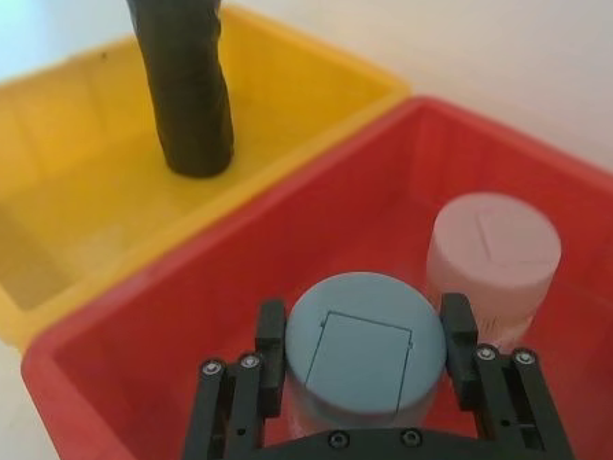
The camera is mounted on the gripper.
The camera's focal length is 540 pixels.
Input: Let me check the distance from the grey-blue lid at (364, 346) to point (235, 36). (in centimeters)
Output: About 28 cm.
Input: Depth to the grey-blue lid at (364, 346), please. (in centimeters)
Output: Roughly 15 cm from the viewpoint.
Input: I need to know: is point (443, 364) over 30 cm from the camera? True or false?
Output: False.
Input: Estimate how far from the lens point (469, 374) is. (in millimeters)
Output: 143 mm, roughly.
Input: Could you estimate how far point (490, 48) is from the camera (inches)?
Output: It's roughly 12 in from the lens.
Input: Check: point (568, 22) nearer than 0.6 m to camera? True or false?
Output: True.
